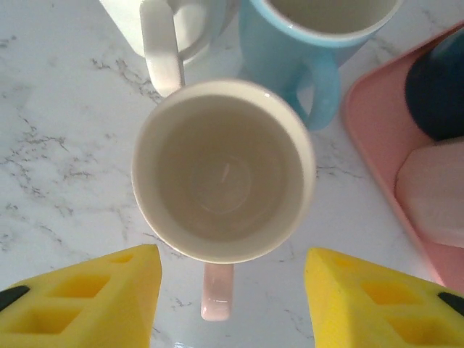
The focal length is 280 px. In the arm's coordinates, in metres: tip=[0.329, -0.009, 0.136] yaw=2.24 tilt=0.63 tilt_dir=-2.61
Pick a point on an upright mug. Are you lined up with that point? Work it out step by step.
Upright mug: pixel (224, 170)
Going straight down, the gripper lands at: (228, 248)
Offset right in the picture ≈ 0.003 m
Offset up in the picture ≈ 0.045 m
Picture right, in the arm's axes = (cos(yaw), sin(yaw)) = (cos(2.24), sin(2.24)) = (-0.620, 0.784)
Picture up, in the arm's axes = (-sin(yaw), cos(yaw)) = (-0.784, -0.620)
Move = offset right × picture right + offset up × picture up = 0.003 × (-0.620, 0.784) + 0.045 × (-0.784, -0.620) = (-0.037, -0.026) m
Goal = tip + move = (0.329, -0.009) + (-0.037, -0.026) = (0.292, -0.035) m
Length of the move = √((-0.037)² + (-0.026)²) = 0.045 m
Lined up (within 0.02 m)? 0.045 ≥ 0.02, so no
